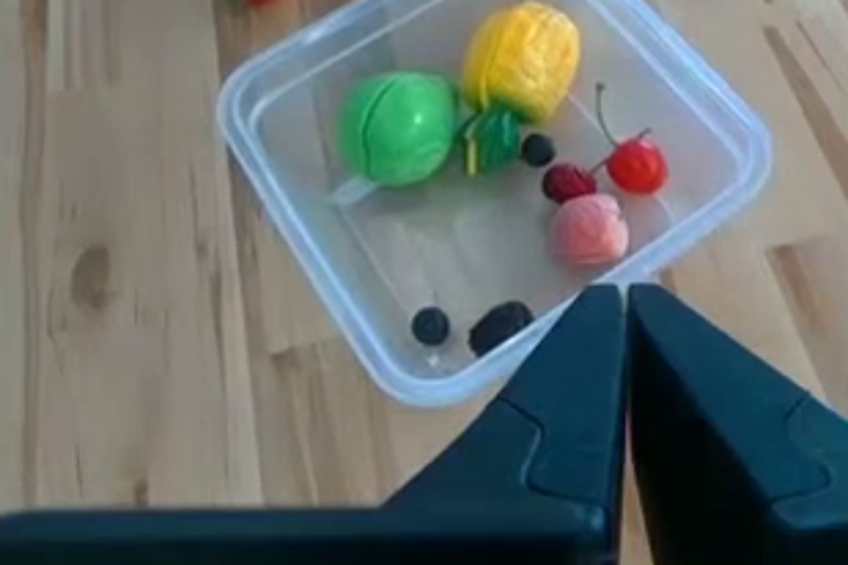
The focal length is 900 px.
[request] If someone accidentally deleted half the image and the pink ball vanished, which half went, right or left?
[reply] right
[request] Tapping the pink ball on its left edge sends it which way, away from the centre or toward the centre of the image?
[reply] away from the centre
